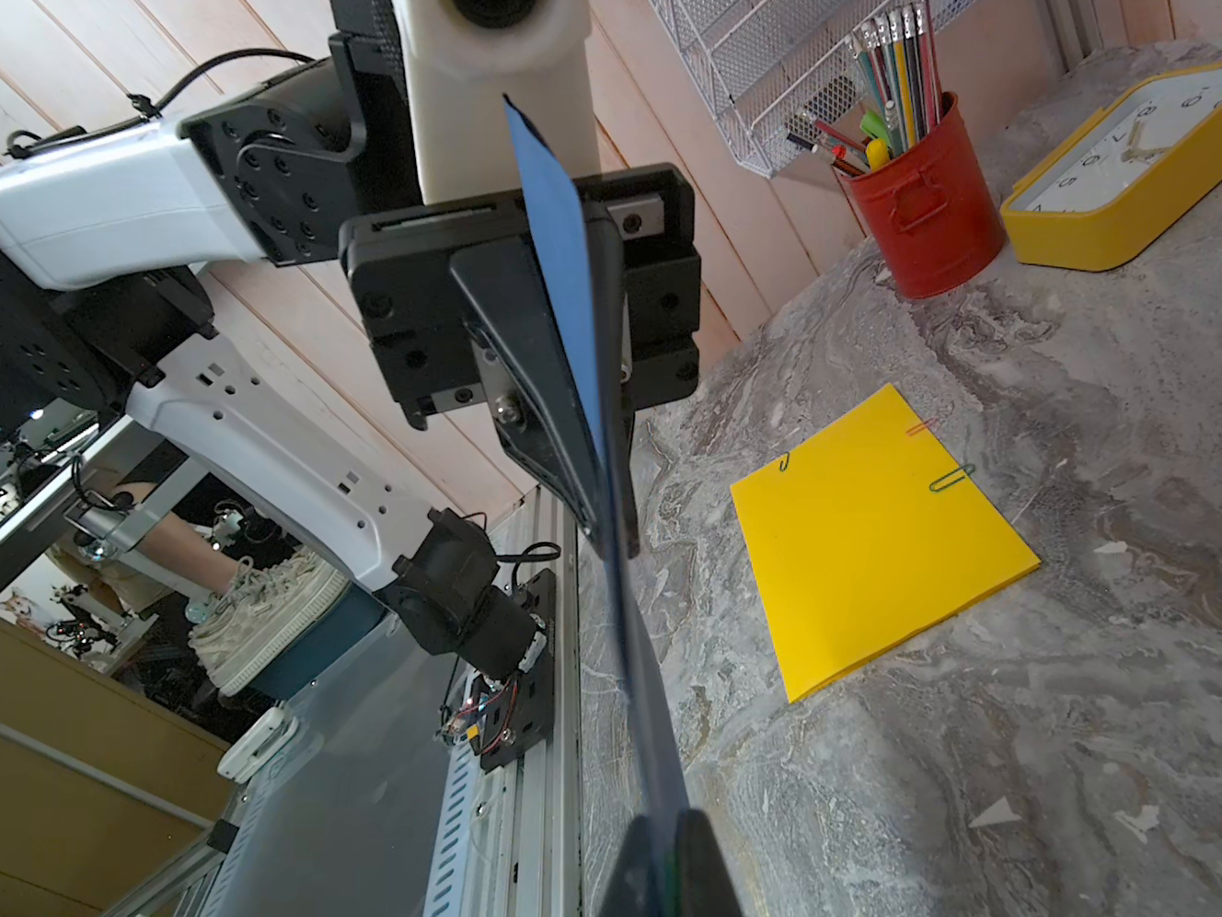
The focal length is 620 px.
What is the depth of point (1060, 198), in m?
0.432
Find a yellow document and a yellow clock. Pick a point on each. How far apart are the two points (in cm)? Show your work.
Yellow document: at (877, 538), depth ~ 39.7 cm
Yellow clock: at (1159, 146), depth ~ 39.6 cm
Offset across the image ~ 29.7 cm
Depth offset = 39.7 - 39.6 = 0.1 cm
Distance = sqrt(offset across the image**2 + depth offset**2) = sqrt(29.7**2 + 0.1**2) = 29.7 cm
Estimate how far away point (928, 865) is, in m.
0.262
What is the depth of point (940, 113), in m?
0.480
